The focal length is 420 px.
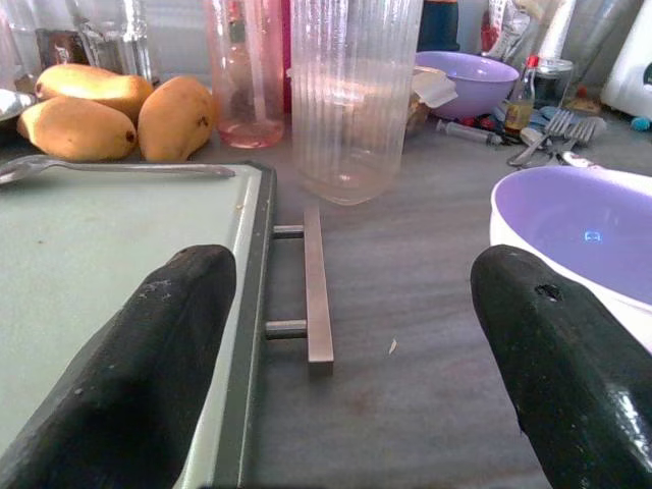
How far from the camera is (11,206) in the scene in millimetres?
261

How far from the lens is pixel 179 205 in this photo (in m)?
0.27

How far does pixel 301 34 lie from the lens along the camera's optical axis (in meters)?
0.27

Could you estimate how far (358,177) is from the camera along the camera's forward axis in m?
0.31

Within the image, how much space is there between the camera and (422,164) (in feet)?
1.29

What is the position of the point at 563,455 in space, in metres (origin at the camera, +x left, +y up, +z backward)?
(-0.036, -0.033, -0.065)

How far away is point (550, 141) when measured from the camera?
1.517ft

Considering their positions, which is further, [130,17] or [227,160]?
[130,17]

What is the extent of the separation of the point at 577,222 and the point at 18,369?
281 millimetres

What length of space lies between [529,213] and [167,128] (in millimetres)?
288

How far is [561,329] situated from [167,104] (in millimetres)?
372

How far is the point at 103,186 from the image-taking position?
0.29m

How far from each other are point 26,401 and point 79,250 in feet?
0.33

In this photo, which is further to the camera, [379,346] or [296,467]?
[379,346]

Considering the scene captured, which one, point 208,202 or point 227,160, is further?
point 227,160

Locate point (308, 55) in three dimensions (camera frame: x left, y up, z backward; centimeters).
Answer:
(1.6, 12.6, -27.4)

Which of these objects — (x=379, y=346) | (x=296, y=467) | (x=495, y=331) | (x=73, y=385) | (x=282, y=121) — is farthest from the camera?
(x=282, y=121)

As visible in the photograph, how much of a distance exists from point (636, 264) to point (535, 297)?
7.81 inches

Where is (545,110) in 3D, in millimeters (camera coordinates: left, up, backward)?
(-273, 172, -528)

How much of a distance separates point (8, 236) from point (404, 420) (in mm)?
236

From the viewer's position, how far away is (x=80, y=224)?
0.25 m

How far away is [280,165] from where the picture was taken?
1.239 feet

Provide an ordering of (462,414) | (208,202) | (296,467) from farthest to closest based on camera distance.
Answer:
(208,202), (462,414), (296,467)
